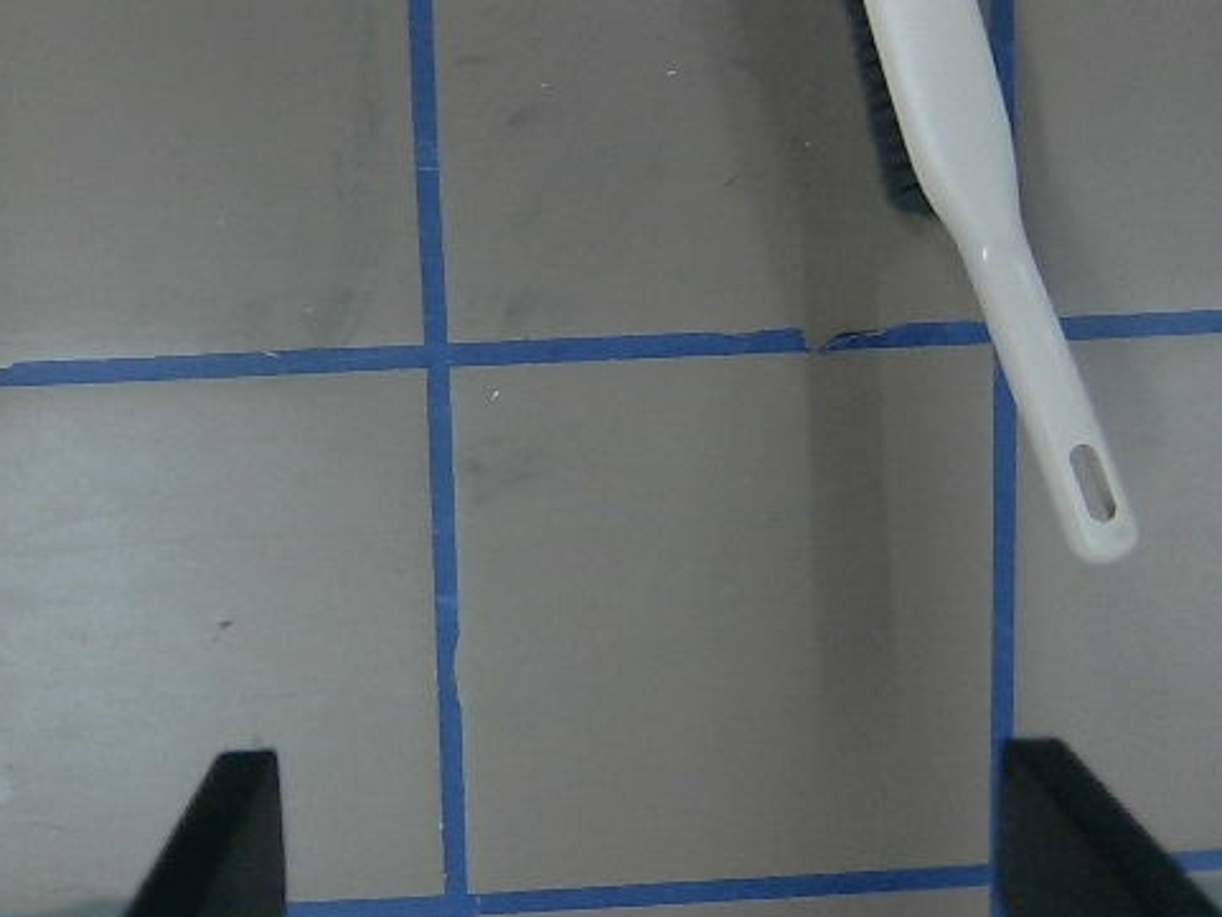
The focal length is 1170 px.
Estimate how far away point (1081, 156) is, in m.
0.488
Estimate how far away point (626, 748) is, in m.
0.505
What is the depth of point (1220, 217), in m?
0.493
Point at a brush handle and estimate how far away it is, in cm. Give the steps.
Position in the image: (1053, 397)
Edges: (988, 240), (1113, 559)
Apparent size = sqrt((1113 - 988)**2 + (559 - 240)**2) = 343 px
Physical size ~ 12.1 cm
Distance from the camera = focal length * physical size / apparent size = 1170 * 12.1 / 343 = 41.3 cm
